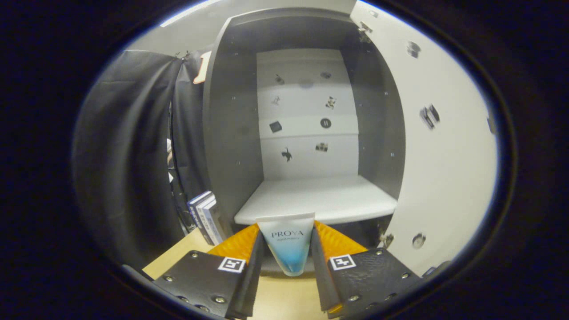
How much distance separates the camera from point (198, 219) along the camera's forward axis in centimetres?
45.3

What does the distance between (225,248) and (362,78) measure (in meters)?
0.528

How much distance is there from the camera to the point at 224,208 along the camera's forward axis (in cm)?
22.6

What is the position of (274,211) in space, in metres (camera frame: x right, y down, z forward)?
(-0.027, 0.105, 0.276)

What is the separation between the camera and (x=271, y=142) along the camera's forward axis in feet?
1.623

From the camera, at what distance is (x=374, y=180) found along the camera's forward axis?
36.8 cm

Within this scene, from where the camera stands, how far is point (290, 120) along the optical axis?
47.5 centimetres

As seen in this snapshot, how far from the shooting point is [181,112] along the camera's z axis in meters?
0.566

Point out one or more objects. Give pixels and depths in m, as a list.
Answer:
- white-and-blue plastic tube (288, 246): 0.115 m

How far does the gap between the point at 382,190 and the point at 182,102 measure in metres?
0.962

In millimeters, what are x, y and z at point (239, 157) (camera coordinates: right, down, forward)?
(-109, -21, 314)

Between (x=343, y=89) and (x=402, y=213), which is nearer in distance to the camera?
(x=402, y=213)

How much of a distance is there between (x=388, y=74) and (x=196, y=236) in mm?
1015

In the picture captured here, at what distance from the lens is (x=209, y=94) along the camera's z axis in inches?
7.01

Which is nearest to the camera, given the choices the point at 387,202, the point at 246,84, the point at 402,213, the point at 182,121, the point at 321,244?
the point at 321,244

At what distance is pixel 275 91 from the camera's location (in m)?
0.458

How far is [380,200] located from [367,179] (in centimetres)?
16.1

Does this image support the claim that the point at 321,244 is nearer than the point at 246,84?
Yes
